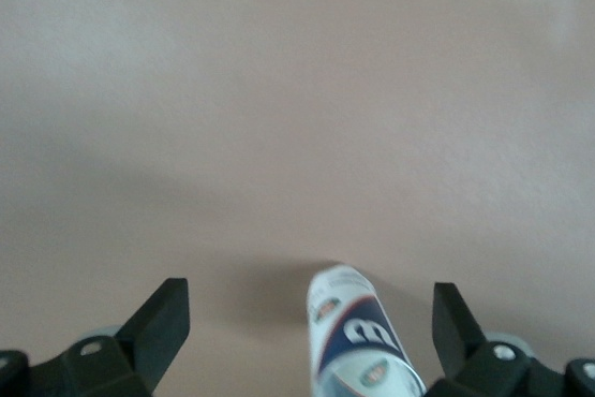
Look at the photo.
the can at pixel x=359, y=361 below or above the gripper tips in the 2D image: below
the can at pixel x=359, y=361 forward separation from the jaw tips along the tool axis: 115 mm
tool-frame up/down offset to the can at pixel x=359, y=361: 96 mm down
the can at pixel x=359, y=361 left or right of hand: right
